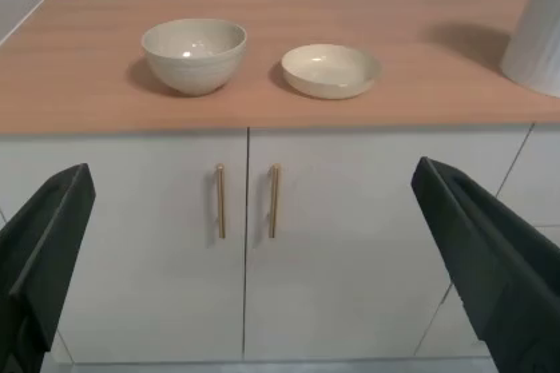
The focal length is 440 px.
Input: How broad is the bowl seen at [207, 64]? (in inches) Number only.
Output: 4.6
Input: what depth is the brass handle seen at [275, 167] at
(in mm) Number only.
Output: 609
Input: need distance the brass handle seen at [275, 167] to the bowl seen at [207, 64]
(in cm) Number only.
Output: 17.1
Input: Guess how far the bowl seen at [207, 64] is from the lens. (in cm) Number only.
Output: 53.2
